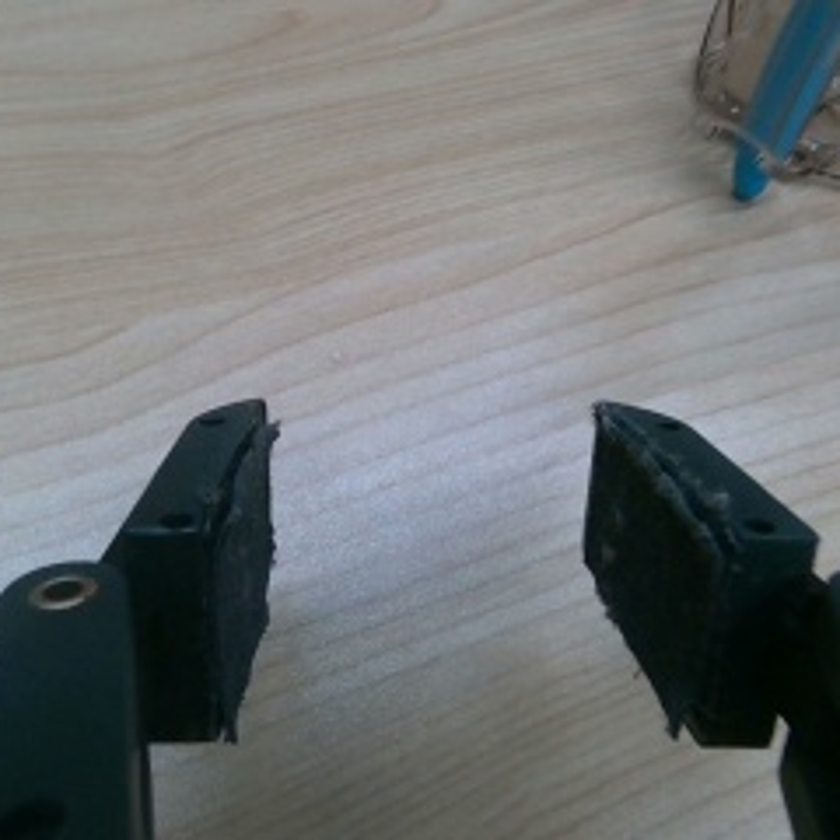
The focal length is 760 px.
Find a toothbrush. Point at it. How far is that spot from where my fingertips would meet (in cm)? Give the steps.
Where the fingertips would meet: pixel (422, 471), depth ~ 11.4 cm
Toothbrush: pixel (785, 99), depth ~ 15.2 cm
Ahead = object depth - fingertip depth = 15.2 - 11.4 = 3.8 cm
Right of the fingertips ~ 7.7 cm
Down from the fingertips ~ -7.2 cm
Total distance = sqrt(ahead**2 + right**2 + down**2) = sqrt(3.8**2 + 7.7**2 + (-7.2)**2) = 11.2 cm
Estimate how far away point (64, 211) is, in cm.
16.1
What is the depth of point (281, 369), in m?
0.143
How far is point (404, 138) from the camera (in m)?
0.182
